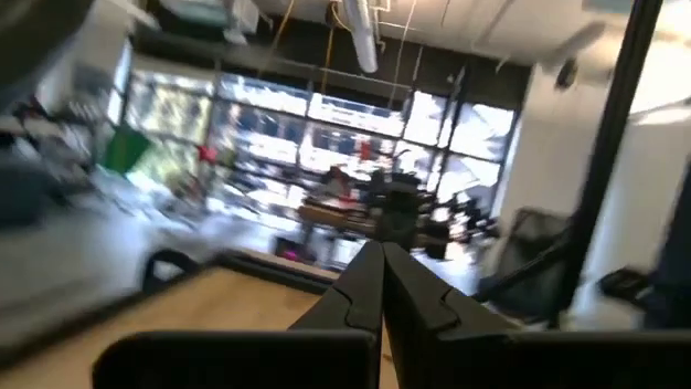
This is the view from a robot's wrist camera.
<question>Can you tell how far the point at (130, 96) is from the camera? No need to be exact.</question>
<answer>approximately 4.62 meters</answer>
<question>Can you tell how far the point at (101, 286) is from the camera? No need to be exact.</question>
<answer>approximately 2.25 meters</answer>
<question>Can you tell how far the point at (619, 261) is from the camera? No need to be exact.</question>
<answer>approximately 3.53 meters</answer>
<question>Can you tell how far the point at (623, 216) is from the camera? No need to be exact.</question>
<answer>approximately 3.59 meters</answer>
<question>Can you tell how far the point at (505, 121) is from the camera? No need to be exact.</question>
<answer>approximately 4.01 meters</answer>
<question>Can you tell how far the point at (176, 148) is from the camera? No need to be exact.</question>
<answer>approximately 4.51 meters</answer>
